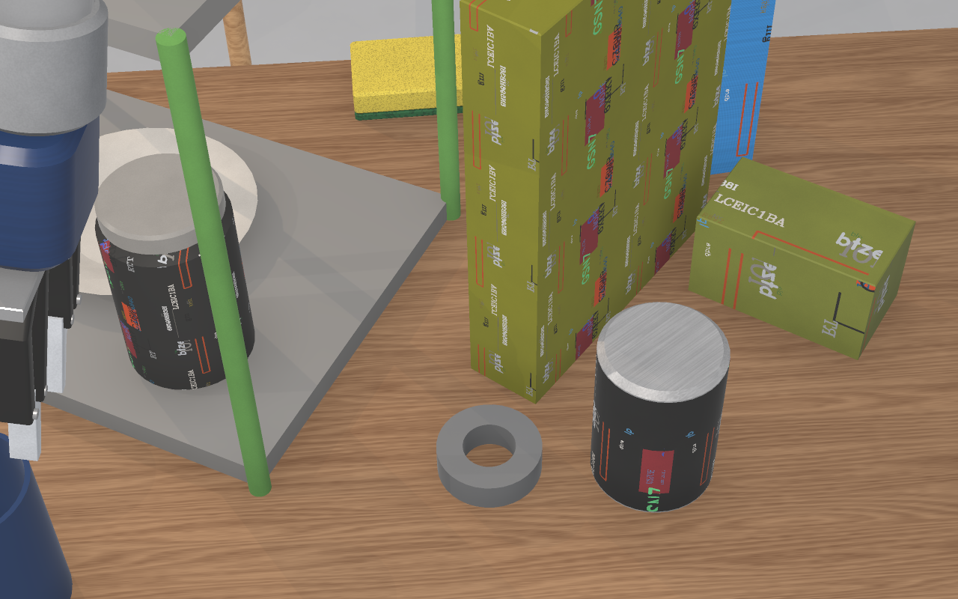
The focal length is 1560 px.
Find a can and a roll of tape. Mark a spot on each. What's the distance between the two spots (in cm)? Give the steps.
Can: at (658, 405), depth ~ 84.3 cm
Roll of tape: at (489, 479), depth ~ 91.4 cm
Difference in the image plane ~ 10.3 cm
Depth difference = 91.4 - 84.3 = 7.1 cm
Straight-line distance = sqrt(difference in the image plane**2 + depth difference**2) = sqrt(10.3**2 + 7.1**2) = 12.5 cm
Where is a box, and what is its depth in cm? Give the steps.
Position in the image: (799, 256)
Opposite edges: (696, 219), (897, 294)
Span in the image = sqrt((897 - 696)**2 + (294 - 219)**2) = 215 px
Real span ~ 14.3 cm
Distance = focal length * real span / span in the image = 1560 * 14.3 / 215 = 103.8 cm
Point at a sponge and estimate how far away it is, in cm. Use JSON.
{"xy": [397, 78], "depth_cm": 116.3}
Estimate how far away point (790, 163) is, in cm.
112.8
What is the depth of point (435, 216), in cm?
107.2
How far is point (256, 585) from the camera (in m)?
0.89
